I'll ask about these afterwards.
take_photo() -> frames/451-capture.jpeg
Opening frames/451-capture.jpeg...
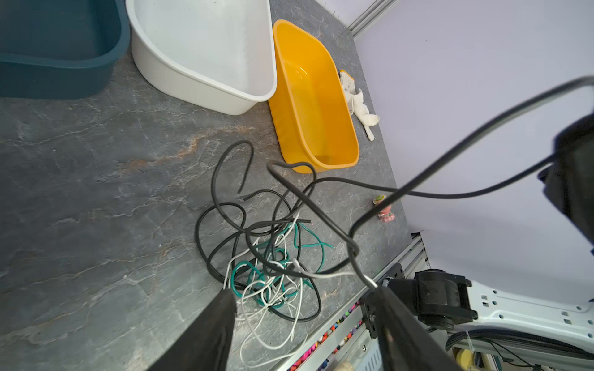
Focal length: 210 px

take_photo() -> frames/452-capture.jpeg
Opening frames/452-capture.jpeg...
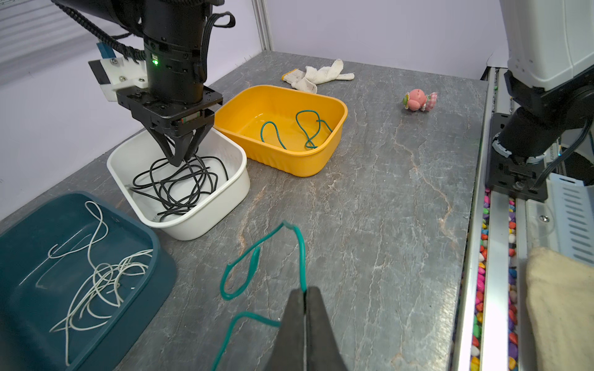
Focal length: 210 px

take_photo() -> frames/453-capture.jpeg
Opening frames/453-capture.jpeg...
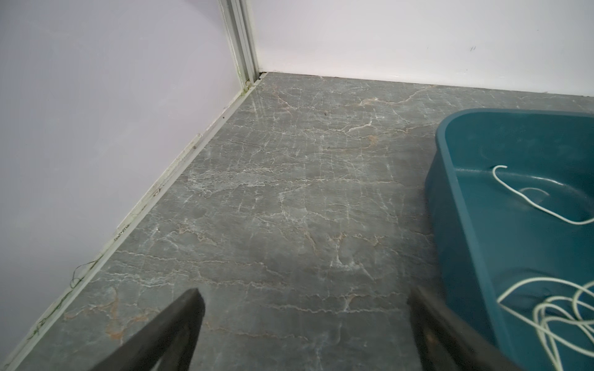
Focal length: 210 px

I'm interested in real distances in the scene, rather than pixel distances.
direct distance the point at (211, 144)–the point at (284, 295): 215 mm
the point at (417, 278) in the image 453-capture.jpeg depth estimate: 165 mm
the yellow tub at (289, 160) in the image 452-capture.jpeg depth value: 340 mm
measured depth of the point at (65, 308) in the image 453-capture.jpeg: 173 mm
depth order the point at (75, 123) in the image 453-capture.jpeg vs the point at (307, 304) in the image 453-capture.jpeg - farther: the point at (75, 123) in the image 453-capture.jpeg
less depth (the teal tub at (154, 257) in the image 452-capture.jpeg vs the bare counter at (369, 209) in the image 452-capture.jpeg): the teal tub
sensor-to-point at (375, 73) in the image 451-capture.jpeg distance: 742 mm
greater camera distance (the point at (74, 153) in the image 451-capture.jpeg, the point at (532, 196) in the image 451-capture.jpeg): the point at (532, 196) in the image 451-capture.jpeg
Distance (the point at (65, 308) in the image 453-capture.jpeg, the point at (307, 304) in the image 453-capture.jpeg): 203 mm
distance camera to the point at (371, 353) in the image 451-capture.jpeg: 381 mm
